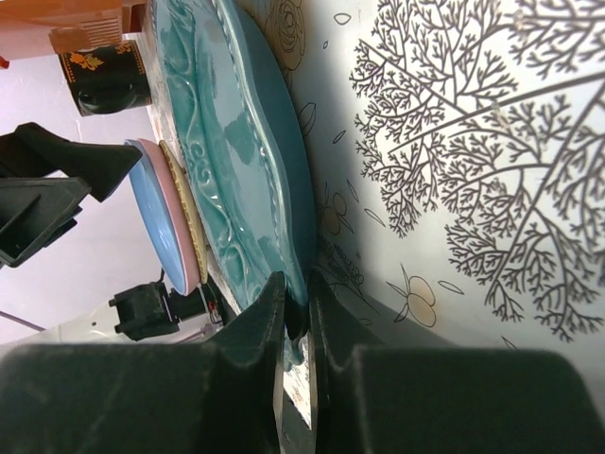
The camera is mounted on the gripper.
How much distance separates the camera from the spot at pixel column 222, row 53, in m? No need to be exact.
I'd estimate 0.17 m.

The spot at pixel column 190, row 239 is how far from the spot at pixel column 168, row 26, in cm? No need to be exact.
approx 22 cm

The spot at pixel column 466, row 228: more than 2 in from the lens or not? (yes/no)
yes

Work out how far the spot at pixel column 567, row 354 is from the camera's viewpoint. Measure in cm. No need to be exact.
Roughly 7 cm from the viewpoint.

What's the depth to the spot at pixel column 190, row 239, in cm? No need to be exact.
39 cm from the camera.

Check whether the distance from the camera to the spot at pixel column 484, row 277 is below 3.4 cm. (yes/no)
no

